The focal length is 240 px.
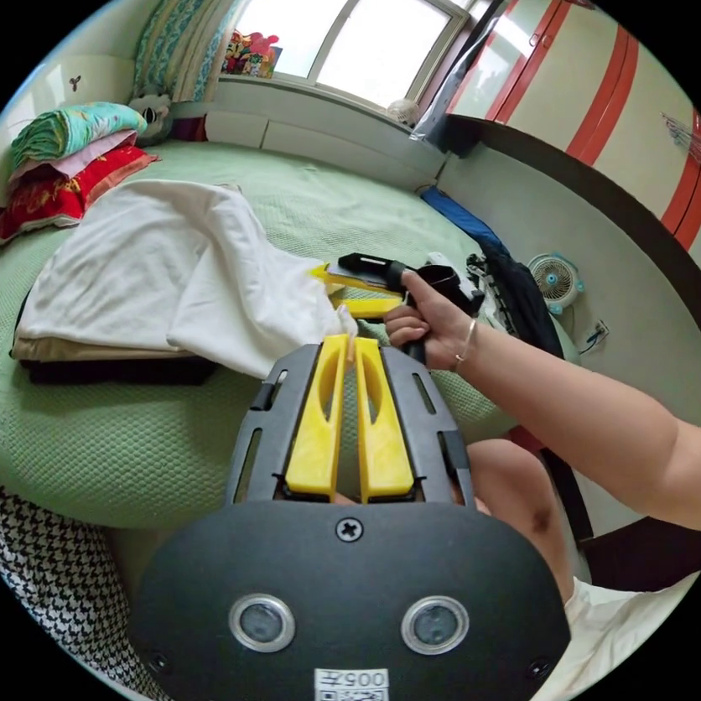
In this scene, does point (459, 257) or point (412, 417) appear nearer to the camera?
point (412, 417)

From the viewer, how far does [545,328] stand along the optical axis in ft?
1.617

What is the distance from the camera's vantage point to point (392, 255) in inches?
21.10

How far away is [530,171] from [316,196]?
133.3 cm

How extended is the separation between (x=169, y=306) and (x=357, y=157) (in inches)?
64.56

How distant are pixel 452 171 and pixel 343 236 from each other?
1.632 meters

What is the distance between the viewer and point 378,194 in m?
0.999

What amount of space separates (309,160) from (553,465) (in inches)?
92.30

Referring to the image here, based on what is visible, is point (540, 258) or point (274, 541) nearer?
point (274, 541)

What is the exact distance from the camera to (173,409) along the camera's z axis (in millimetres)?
190

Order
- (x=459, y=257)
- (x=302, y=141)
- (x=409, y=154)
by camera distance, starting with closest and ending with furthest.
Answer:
(x=459, y=257), (x=302, y=141), (x=409, y=154)

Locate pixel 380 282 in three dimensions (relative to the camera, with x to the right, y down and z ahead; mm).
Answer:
(36, -81, 274)

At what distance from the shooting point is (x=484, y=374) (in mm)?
224

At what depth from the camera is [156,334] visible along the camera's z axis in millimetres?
179

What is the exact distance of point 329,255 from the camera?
0.440 m

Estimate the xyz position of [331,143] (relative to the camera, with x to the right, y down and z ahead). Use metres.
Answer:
(-0.127, -1.307, 1.146)

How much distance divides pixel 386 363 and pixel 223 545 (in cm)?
8.9

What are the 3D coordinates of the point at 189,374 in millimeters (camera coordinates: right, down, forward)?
(-167, 25, 210)

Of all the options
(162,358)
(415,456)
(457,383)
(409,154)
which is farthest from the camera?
(409,154)

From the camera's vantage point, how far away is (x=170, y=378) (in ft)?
0.660

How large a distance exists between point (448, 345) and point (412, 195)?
1.580 meters

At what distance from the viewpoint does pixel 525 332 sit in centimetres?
45.4

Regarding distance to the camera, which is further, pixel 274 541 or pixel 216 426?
pixel 216 426
